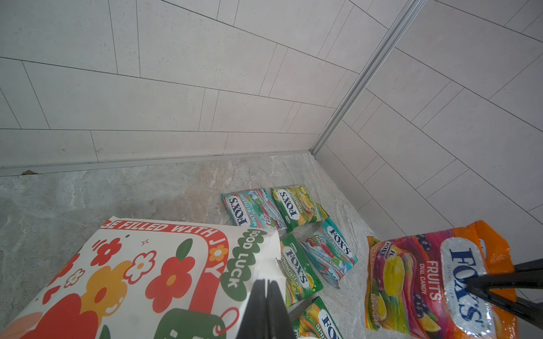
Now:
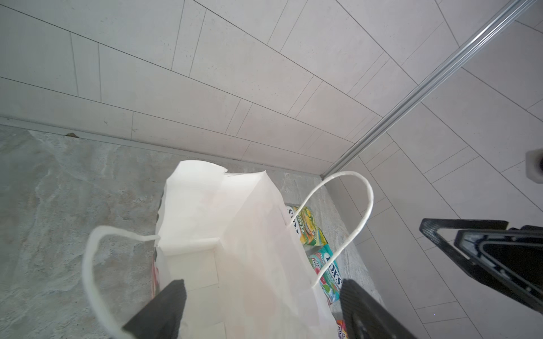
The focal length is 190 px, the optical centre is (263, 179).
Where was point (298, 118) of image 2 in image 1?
[272, 95]
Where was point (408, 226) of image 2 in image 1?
[405, 178]
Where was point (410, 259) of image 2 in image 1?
[414, 210]
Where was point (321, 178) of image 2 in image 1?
[311, 152]
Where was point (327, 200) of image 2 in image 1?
[321, 173]
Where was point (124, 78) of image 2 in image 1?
[66, 95]
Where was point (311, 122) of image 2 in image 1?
[287, 96]
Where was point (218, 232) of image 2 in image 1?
hidden
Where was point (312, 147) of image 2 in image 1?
[294, 123]
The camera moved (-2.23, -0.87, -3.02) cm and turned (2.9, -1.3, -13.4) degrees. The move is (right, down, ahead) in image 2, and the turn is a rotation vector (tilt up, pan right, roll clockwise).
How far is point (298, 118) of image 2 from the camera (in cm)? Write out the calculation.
In image 1: (272, 95)
Lens distortion: small
With the camera's turn undone = (272, 95) rotated by (-2.9, 1.3, 13.4) degrees = (294, 111)
Shift in y = 111 − 118 = -7 px, too small to triangulate
Depth ≈ 62.7 cm
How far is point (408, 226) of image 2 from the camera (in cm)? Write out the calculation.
In image 1: (405, 178)
Lens distortion: small
With the camera's turn undone = (405, 178) rotated by (-2.9, 1.3, 13.4) degrees = (408, 222)
Shift in y = 222 − 226 = -4 px, too small to triangulate
Depth ≈ 66.9 cm
